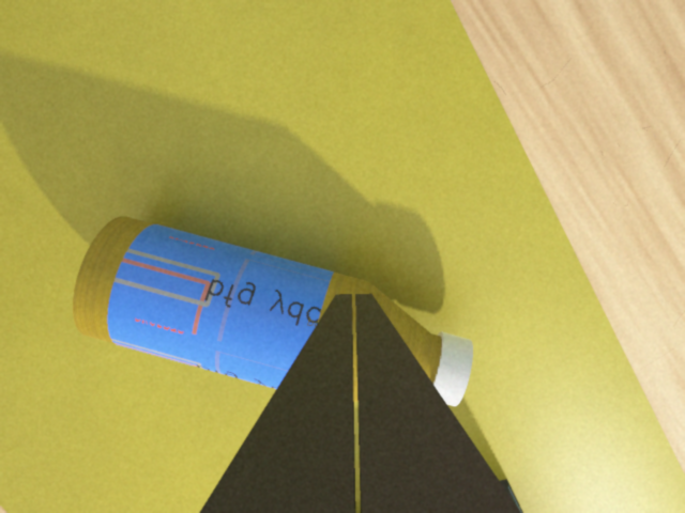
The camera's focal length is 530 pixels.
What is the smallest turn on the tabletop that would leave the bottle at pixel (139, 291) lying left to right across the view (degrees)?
about 13°
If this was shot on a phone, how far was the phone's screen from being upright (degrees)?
about 64°
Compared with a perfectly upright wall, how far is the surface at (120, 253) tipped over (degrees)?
about 35°
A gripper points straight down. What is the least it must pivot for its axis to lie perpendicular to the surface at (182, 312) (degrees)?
about 21°
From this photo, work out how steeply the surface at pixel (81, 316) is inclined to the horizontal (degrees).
about 9°
